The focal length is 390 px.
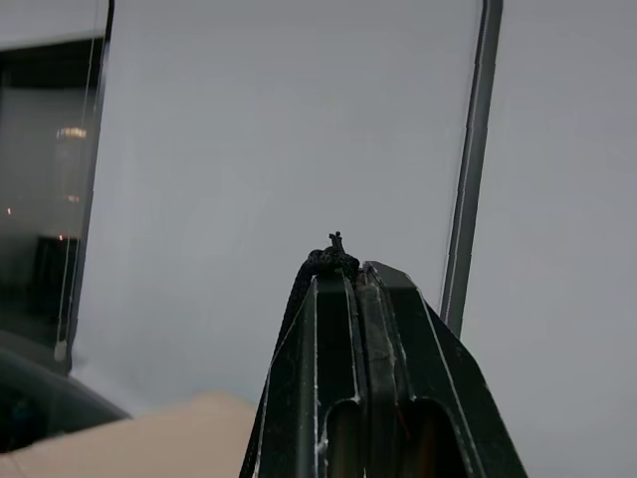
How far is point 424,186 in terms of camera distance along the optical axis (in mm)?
788

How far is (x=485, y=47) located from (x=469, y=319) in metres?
0.51

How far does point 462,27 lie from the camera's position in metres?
0.75

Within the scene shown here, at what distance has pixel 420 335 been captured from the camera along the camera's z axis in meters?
0.07

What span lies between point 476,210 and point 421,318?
0.73m

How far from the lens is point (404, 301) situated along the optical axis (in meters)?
0.07

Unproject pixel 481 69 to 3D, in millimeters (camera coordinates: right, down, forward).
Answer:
(320, -324, 735)

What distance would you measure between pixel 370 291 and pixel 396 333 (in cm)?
1.4

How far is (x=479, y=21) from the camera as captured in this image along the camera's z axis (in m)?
0.74

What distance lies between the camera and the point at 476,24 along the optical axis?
0.74 metres

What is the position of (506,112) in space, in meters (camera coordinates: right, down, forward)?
(0.356, -0.236, 0.714)

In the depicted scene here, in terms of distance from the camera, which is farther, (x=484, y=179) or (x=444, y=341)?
(x=484, y=179)

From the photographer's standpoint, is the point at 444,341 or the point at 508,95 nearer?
the point at 444,341

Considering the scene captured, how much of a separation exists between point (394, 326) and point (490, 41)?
2.724ft

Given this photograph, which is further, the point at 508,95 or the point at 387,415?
the point at 508,95

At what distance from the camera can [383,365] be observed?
63mm

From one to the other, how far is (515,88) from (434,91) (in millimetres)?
146

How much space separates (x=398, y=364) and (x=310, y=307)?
0.063 ft

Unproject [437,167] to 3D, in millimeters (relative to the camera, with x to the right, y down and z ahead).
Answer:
(248, -144, 775)

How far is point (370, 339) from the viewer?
68mm

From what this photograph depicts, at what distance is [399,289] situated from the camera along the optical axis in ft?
0.25
